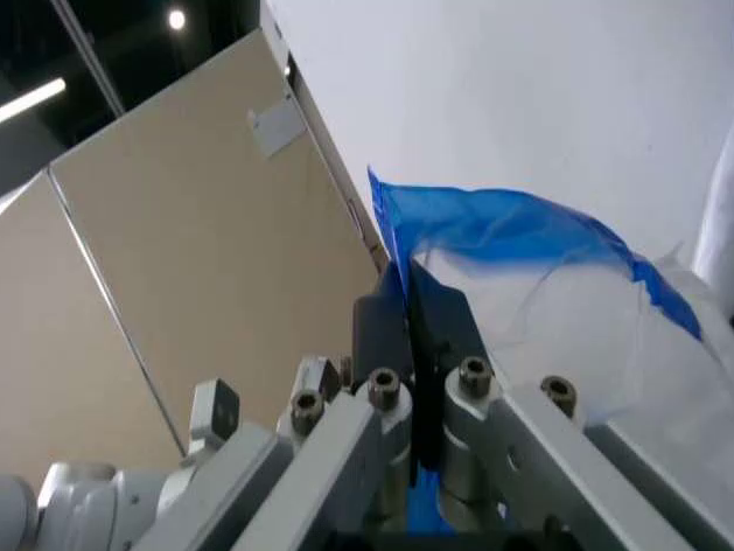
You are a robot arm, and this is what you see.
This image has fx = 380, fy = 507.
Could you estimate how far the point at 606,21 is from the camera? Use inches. Estimated at 14.4 inches.
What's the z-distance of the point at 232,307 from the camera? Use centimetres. The camera is 213.4 centimetres from the point at 232,307.
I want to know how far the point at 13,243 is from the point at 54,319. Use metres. It's about 0.362 metres.
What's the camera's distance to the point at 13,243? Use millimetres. The point at 13,243 sits about 1957 millimetres away.
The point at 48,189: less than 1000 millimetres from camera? No
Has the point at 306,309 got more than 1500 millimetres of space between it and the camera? Yes
